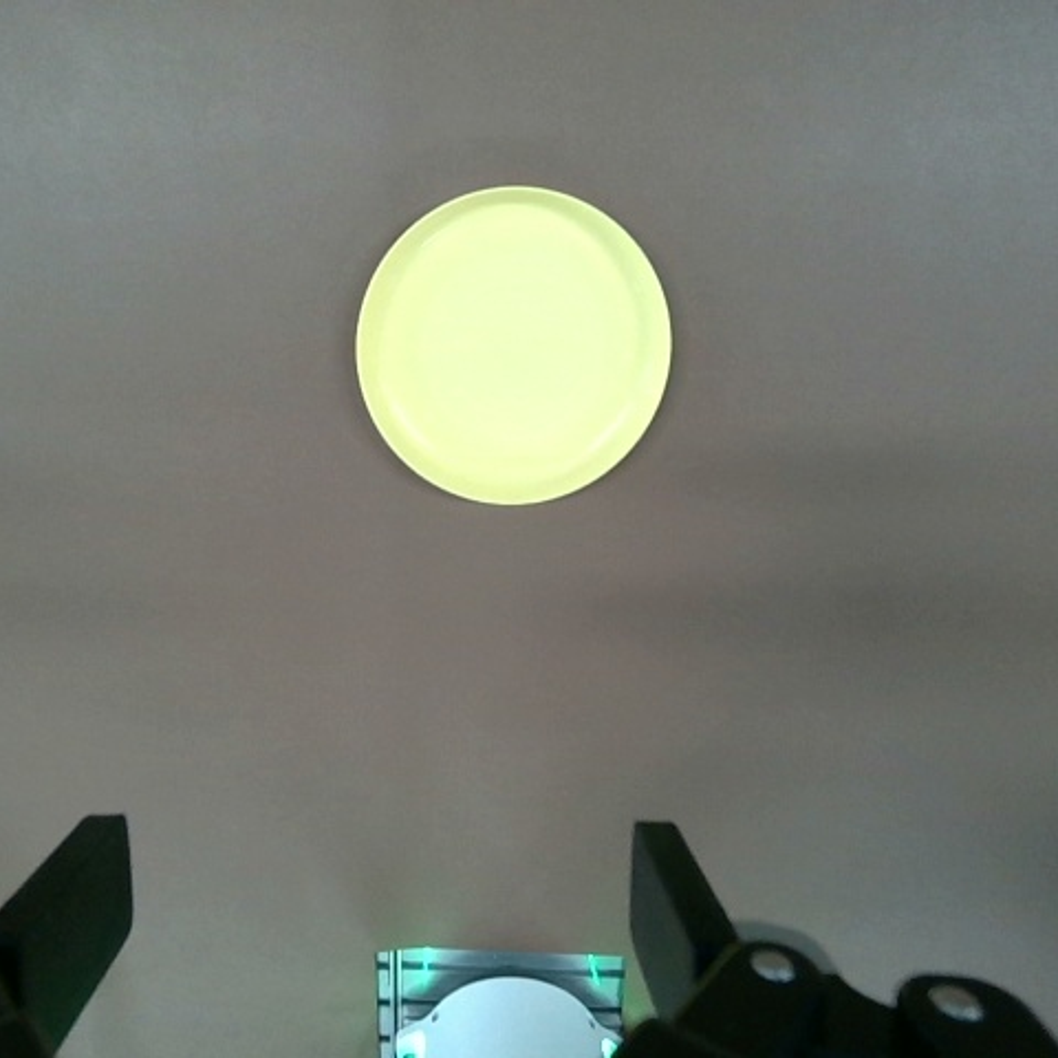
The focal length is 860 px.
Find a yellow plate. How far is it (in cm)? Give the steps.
Location: (514, 344)
Opposite edges: (513, 186), (513, 505)
Span in the image = 505 − 186 = 319 px
Real span ≈ 18.7 cm
Distance from the camera = focal length × real span / span in the image = 860 × 18.7 / 319 = 50.4 cm
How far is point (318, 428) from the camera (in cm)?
53.4
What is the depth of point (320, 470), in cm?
54.1
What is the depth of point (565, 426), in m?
0.523
